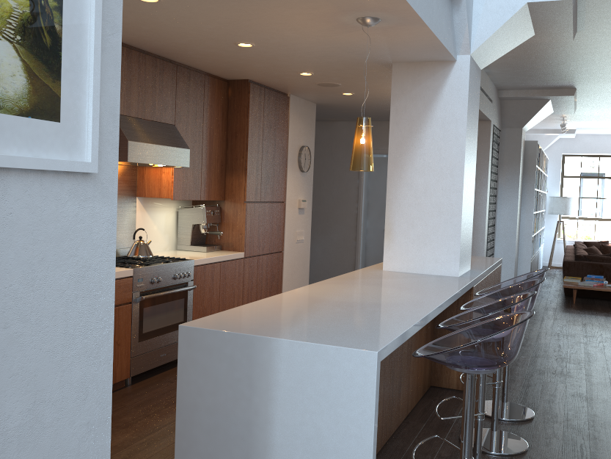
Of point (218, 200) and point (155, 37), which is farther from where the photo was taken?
point (218, 200)

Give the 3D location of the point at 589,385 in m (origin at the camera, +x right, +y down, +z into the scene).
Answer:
(2.28, 1.26, 5.24)

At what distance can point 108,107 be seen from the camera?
1.33 metres

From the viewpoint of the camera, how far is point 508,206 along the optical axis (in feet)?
32.1

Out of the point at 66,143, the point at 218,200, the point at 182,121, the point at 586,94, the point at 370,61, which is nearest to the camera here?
the point at 66,143

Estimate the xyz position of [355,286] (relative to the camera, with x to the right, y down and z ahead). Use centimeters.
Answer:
(32, 37, 423)

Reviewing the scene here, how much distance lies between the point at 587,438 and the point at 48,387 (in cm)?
376

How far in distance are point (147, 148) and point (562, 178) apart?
12322 millimetres

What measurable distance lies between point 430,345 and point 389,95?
434 centimetres

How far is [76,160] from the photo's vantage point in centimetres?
125

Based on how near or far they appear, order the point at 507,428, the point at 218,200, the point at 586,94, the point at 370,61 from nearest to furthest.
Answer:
the point at 507,428 → the point at 370,61 → the point at 218,200 → the point at 586,94

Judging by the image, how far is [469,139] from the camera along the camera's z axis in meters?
5.05

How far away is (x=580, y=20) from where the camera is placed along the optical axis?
5451 mm

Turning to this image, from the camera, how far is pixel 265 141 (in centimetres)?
649

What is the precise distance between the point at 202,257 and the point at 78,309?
4352 mm

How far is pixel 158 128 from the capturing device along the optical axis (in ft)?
16.9

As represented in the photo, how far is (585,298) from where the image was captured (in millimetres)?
10012

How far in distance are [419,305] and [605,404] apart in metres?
2.13

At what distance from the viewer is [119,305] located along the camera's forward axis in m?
4.58

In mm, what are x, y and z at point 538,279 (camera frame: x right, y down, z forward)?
(1394, 298, 3888)

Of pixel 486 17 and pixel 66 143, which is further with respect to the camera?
pixel 486 17

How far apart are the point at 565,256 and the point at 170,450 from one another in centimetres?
899

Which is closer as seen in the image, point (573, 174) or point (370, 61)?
point (370, 61)
